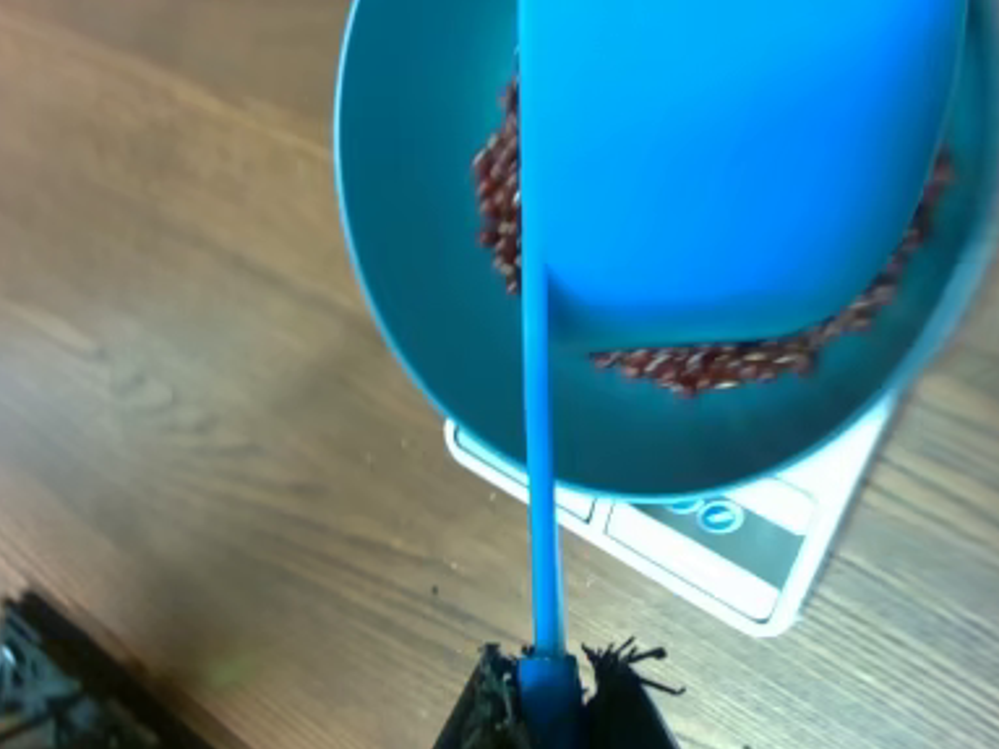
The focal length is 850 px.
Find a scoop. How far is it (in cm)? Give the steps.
Pixel: (742, 50)
Edge pixels: (525, 140), (937, 140)
Size in the image = 937 - 525 = 412 px
True size ~ 7.5 cm
Depth = focal length * true size / size in the image = 850 * 7.5 / 412 = 15.5 cm
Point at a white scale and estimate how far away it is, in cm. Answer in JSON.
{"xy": [731, 546], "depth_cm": 28.7}
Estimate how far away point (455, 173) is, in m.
0.26
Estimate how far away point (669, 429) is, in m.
0.24
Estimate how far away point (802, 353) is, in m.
0.23
